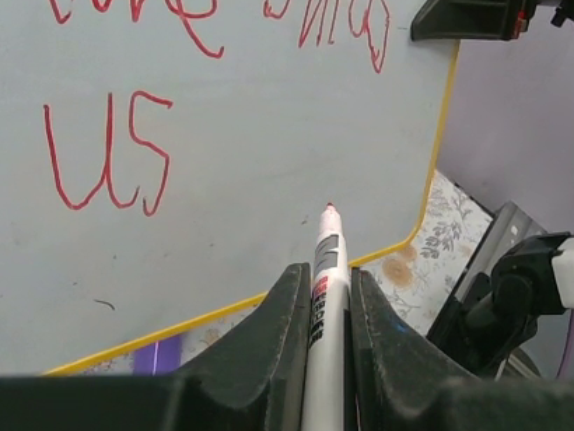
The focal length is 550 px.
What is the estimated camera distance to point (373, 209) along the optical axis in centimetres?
41.7

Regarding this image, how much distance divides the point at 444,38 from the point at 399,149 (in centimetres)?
8.5

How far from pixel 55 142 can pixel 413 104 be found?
24.8cm

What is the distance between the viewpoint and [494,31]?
1.245ft

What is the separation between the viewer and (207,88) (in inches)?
11.00

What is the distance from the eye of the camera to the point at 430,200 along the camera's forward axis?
0.729m

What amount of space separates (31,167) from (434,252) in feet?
1.700

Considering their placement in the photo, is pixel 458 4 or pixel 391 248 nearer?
pixel 458 4

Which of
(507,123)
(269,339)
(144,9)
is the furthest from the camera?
(507,123)

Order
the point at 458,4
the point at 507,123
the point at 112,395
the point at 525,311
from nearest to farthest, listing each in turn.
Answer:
the point at 112,395 → the point at 458,4 → the point at 525,311 → the point at 507,123

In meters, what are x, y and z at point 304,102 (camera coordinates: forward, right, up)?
(0.326, 0.011, 0.067)

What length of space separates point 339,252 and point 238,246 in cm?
17.6

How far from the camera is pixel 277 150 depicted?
0.326m

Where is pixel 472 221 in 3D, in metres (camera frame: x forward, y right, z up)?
(0.744, 0.258, -0.009)

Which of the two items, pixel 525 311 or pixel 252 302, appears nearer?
pixel 252 302

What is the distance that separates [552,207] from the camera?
780 mm

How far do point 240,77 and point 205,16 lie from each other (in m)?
0.037

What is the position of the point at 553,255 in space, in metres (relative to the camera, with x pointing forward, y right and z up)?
(0.487, 0.247, -0.037)

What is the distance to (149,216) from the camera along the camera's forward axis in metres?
0.287

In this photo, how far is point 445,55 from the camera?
1.285 ft

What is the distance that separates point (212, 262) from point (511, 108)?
1.895 ft

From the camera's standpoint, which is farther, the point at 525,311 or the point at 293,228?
the point at 525,311

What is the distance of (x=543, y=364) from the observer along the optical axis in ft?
2.048
